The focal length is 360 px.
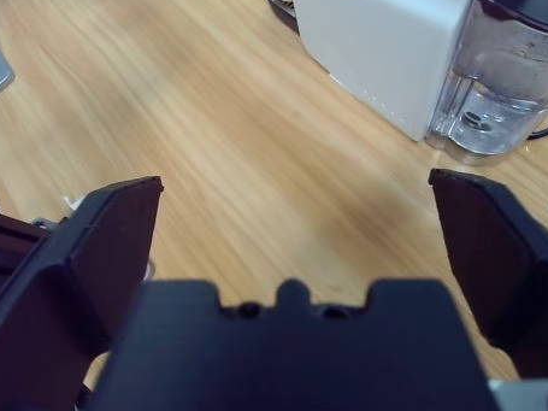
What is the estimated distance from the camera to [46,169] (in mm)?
430

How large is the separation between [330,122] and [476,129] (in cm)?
14.0

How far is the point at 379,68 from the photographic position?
29.7cm

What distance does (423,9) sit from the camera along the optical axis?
0.701ft

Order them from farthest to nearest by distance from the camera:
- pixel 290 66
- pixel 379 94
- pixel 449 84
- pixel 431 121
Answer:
pixel 290 66 → pixel 379 94 → pixel 431 121 → pixel 449 84

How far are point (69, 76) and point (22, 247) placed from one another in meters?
0.285

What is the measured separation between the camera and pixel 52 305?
0.079 m

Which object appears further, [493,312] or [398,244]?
[398,244]

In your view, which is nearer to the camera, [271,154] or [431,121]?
[431,121]

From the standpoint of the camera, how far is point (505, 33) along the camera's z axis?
0.612ft

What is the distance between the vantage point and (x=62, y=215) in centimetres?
40.3

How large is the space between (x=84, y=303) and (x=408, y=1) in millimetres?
240

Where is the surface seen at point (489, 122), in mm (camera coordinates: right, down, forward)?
(161, -62, 259)

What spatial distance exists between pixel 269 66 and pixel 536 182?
0.294m

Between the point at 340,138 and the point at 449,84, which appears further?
the point at 340,138

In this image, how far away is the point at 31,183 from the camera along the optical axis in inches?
16.87

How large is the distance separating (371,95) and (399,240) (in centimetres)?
14.2

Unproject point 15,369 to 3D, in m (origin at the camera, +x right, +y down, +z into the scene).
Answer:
(-0.047, 0.030, 0.068)

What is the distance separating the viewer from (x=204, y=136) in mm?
396

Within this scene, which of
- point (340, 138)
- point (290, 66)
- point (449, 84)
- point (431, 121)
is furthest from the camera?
point (290, 66)

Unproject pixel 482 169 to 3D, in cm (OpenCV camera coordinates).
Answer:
(19.0, -3.3, 31.7)

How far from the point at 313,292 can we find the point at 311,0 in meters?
0.257

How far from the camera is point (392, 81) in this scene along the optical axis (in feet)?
0.970
